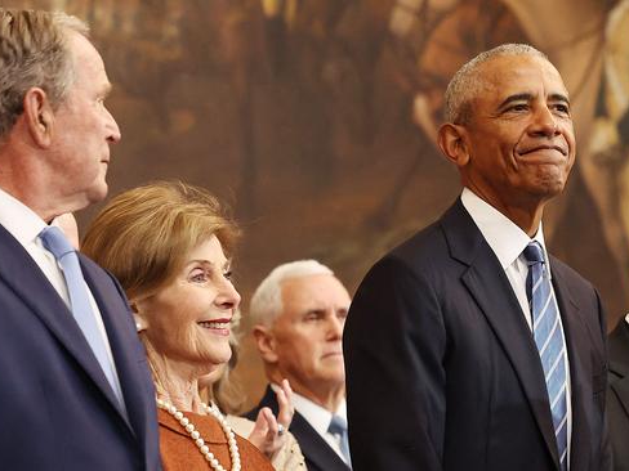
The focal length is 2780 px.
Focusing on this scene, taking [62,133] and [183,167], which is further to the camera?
[183,167]

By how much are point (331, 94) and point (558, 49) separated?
6.96 feet

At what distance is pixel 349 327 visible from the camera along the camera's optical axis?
25.6ft

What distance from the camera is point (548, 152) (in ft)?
26.0

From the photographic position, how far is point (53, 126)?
20.8ft

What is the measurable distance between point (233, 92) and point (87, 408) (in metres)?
13.9

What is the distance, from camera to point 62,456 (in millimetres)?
5827

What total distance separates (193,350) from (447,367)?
2.99ft

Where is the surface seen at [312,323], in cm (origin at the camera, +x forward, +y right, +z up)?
(1318, -1, -42)

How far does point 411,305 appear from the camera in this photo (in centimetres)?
752

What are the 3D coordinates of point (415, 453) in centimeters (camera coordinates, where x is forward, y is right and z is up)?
(726, 26, -57)

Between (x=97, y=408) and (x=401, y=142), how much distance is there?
48.8 feet

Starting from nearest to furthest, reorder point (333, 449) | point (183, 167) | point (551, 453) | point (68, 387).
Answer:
1. point (68, 387)
2. point (551, 453)
3. point (333, 449)
4. point (183, 167)

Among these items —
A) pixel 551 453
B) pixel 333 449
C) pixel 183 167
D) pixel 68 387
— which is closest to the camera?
pixel 68 387

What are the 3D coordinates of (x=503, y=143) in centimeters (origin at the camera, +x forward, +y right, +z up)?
(797, 54, 26)

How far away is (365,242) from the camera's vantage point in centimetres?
2035

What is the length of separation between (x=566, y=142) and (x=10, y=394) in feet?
8.90

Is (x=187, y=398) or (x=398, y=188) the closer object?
(x=187, y=398)

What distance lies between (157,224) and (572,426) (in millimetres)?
1409

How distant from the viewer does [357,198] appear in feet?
67.2

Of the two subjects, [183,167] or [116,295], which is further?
[183,167]

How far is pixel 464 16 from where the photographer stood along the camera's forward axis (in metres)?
21.0

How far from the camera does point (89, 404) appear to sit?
19.6 feet
